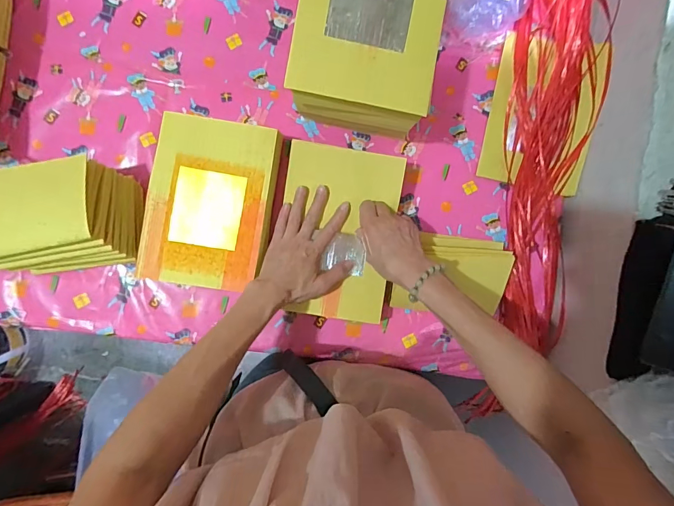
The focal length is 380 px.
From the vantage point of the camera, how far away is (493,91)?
0.586 metres

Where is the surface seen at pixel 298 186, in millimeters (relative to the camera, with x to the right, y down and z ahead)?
(-53, -94, 530)

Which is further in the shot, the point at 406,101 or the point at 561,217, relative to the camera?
the point at 561,217

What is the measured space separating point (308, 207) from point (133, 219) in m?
0.247

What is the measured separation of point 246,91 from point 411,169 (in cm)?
28.2

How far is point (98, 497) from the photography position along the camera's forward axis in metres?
0.283

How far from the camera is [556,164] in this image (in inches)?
22.91

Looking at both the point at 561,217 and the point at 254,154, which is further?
the point at 561,217

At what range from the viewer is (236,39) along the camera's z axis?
22.30 inches

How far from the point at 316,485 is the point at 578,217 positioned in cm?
55.6

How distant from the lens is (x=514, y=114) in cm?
58.9

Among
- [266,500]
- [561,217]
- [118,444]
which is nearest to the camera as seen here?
[266,500]

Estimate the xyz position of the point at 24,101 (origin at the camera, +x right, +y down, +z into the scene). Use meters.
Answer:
(-0.454, -0.221, 0.552)

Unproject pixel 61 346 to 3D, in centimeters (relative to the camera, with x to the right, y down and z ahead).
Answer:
(-91.1, 30.6, 129.7)

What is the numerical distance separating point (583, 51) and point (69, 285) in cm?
85.1

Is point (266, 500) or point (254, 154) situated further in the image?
point (254, 154)

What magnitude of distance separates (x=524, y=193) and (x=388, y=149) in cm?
22.3

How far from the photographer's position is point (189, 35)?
22.07 inches

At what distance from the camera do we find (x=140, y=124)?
56.3 cm

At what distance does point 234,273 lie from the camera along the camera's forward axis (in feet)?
1.723

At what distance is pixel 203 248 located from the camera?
525mm

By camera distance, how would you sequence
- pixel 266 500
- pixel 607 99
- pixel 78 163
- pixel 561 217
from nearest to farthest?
pixel 266 500 → pixel 78 163 → pixel 607 99 → pixel 561 217

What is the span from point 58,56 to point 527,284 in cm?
78.1
